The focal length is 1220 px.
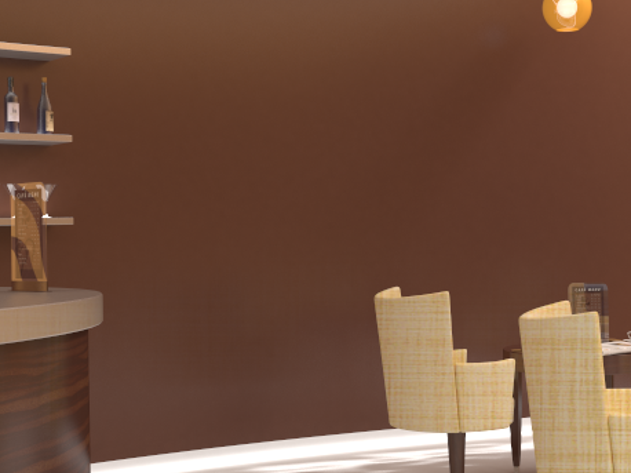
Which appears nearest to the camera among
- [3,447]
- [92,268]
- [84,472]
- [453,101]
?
[3,447]

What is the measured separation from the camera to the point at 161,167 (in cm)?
691

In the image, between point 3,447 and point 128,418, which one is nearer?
point 3,447

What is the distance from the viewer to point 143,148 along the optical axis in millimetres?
6863

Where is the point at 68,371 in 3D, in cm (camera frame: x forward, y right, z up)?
(403, -79, -43)

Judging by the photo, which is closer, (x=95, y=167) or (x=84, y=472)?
(x=84, y=472)

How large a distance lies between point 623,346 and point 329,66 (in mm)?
2569

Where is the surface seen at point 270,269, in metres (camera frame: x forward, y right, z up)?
(7.21, -0.26, -0.19)

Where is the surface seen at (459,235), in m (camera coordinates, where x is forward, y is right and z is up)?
(7.64, 0.91, 0.01)

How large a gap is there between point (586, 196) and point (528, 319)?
3824 millimetres

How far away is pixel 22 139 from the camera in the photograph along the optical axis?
623 cm

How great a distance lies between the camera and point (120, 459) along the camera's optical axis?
22.6 ft

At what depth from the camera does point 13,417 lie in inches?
145

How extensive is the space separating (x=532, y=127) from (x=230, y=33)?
2052mm

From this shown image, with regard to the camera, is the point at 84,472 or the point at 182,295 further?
the point at 182,295

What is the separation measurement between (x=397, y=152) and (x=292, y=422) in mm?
1753

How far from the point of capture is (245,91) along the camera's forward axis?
7.15 metres

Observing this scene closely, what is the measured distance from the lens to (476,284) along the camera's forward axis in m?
7.67

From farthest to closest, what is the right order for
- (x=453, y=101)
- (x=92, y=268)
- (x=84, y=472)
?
(x=453, y=101) → (x=92, y=268) → (x=84, y=472)

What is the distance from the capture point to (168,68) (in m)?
6.94

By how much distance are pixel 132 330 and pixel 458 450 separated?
1.95 m

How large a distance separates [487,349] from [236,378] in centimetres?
164

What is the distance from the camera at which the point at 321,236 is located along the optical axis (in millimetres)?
7340
